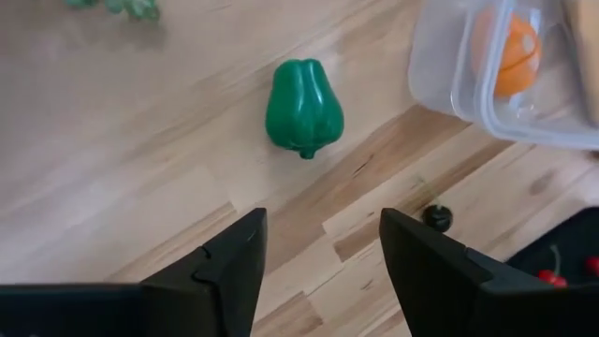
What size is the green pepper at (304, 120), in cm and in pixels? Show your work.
Real size ≈ 5.8 cm
Edge pixels: (304, 60), (304, 158)
Apparent size = 158 - 60 = 98 px
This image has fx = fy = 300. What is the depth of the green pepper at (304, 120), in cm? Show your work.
Distance = focal length × real size / apparent size = 300 × 5.8 / 98 = 17.8 cm
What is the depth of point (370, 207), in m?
0.254
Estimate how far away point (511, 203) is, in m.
0.309
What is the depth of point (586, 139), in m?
0.191
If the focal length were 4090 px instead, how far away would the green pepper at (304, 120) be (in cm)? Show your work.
Distance = focal length × real size / apparent size = 4090 × 5.8 / 98 = 242.1 cm
